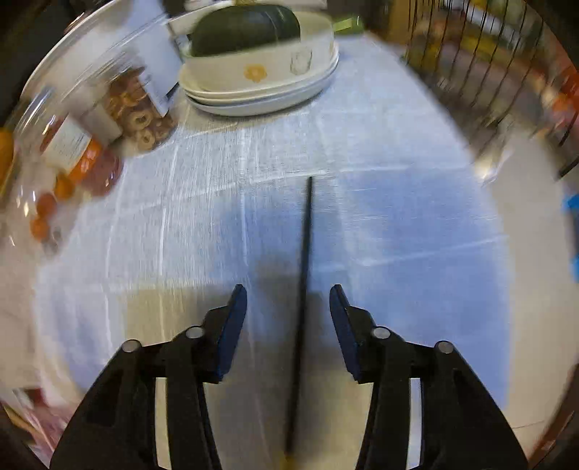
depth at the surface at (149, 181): 7.1 in.
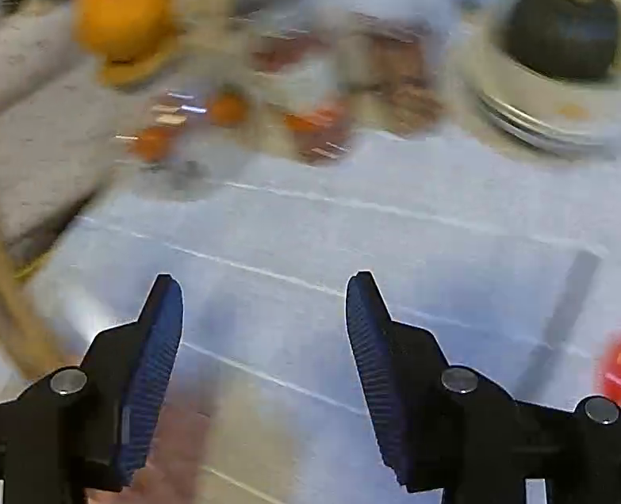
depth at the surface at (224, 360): 13.1 in.
